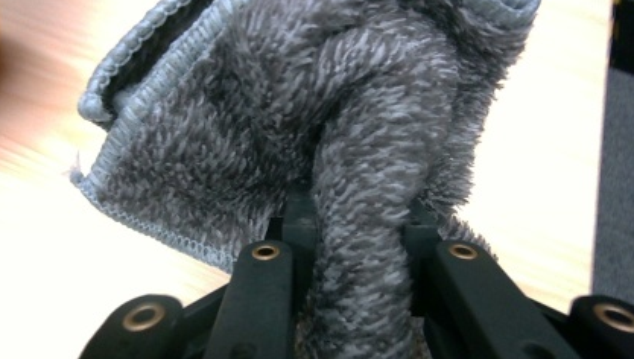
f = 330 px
Work out which of the cloth located at (300, 133) and point (123, 14) is closer to the camera. Use a full sentence. Answer: Comparing the cloth located at (300, 133) with point (123, 14), the nearer to the camera is the cloth located at (300, 133).
Point (206, 26) vs point (560, 192), which is nearer the lens? Use a full sentence. Answer: Measured from the camera, the closer of point (206, 26) and point (560, 192) is point (206, 26).
How far does the camera sit from point (373, 93)? Use a full sentence. Answer: The estimated depth of point (373, 93) from the camera is 7.7 centimeters.
Could you estimate how far point (362, 253) is from the camera? Use a full sentence. Answer: The estimated depth of point (362, 253) from the camera is 7.5 centimeters.
Give me the range from the camera to point (462, 140). Use a full sentence. Answer: In camera coordinates, point (462, 140) has a depth of 9.4 centimeters.
the depth at point (379, 219)? Use a full sentence. Answer: From where the picture was taken, point (379, 219) is about 7.7 centimeters away.
Please determine how far apart point (362, 253) and the cloth located at (300, 133) are. Use a full sentence. Answer: Point (362, 253) and the cloth located at (300, 133) are 3.4 centimeters apart.
